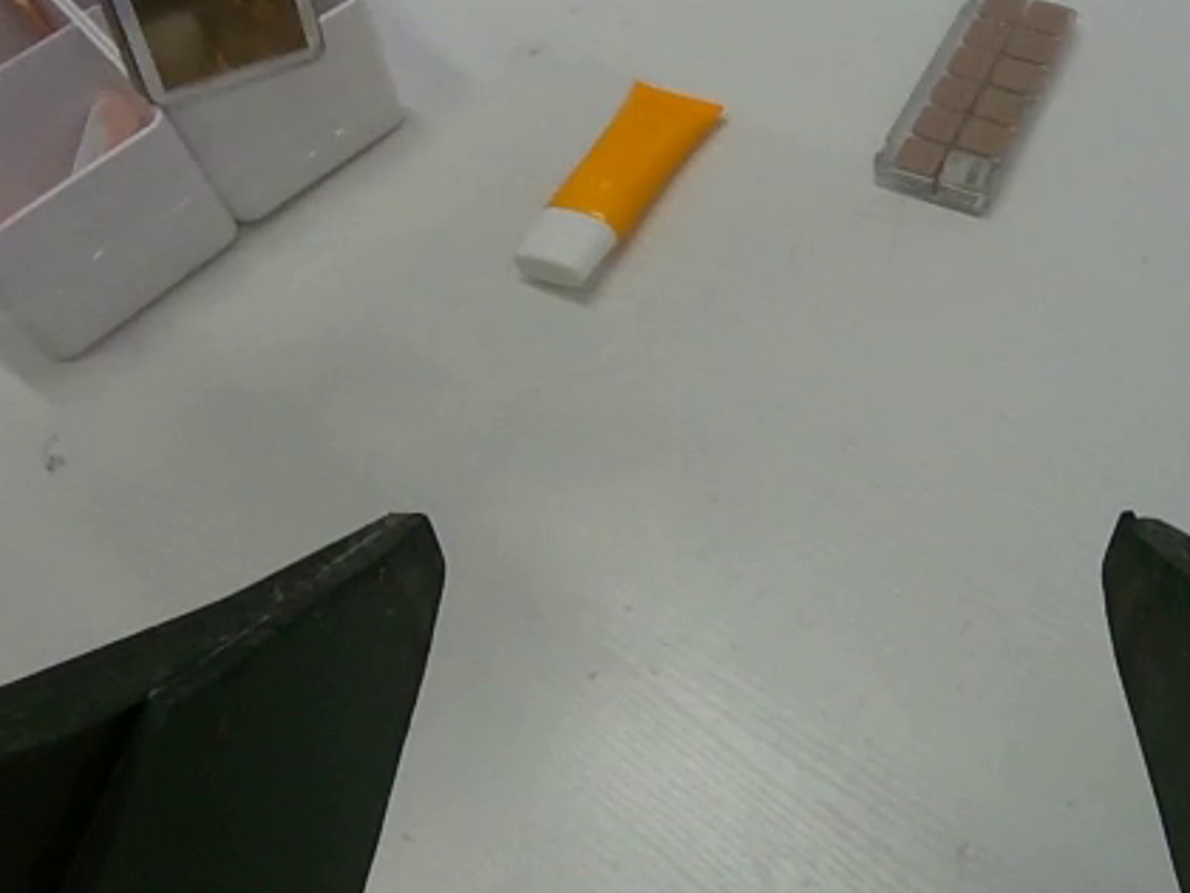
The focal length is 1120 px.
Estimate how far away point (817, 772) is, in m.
0.344
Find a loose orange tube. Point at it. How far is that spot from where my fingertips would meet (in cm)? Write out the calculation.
Where the fingertips would meet: pixel (764, 541), depth ≈ 14.9 cm
Loose orange tube: pixel (619, 185), depth ≈ 46.0 cm
Forward = object depth - fingertip depth = 46.0 - 14.9 = 31.1 cm
Right of the fingertips ≈ -6.0 cm
Down from the fingertips ≈ -10.3 cm
Distance = √(forward² + right² + down²) = √(31.1² + (-6.0)² + (-10.3)²) = 33.3 cm
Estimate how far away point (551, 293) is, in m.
0.454
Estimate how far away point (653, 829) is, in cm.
33.8
